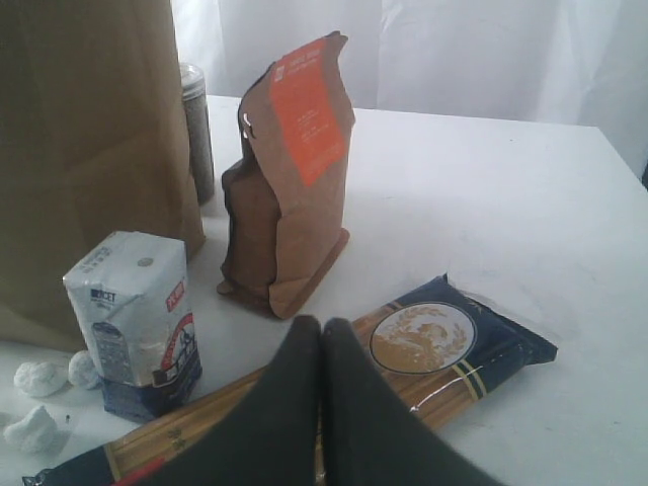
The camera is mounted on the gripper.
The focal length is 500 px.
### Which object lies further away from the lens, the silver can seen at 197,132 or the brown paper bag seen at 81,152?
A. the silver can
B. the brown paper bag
A

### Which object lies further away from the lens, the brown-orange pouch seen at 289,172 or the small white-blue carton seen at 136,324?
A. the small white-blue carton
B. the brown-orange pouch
B

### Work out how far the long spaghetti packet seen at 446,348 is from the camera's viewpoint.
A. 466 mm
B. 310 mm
B

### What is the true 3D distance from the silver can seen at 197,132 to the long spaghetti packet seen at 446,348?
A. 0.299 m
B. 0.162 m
A

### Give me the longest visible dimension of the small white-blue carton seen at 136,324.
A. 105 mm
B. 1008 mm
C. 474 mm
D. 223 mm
A

